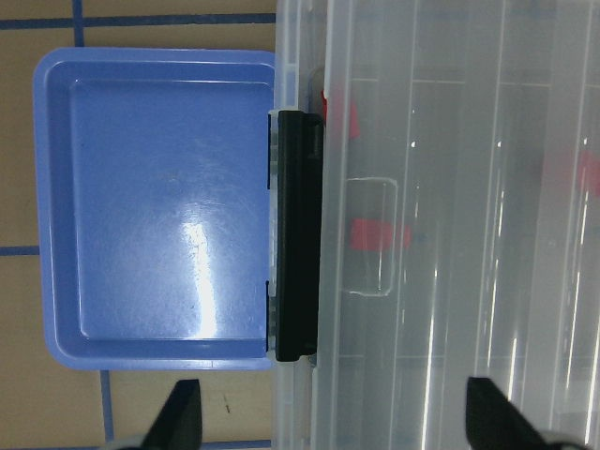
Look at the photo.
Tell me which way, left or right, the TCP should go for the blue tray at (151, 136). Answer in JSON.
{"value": "left"}
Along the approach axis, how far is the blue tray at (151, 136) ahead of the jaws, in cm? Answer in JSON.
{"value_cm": 31.8}
